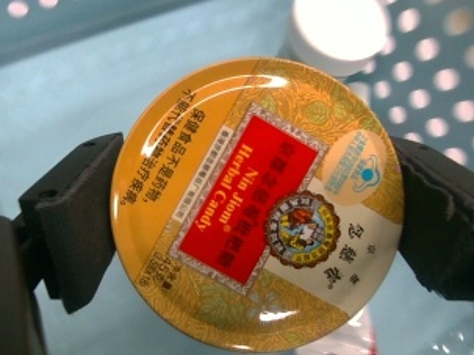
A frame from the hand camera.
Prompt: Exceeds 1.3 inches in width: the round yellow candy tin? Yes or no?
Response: Yes

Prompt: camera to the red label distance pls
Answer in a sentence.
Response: The red label lies at roughly 2.9 inches from the camera.

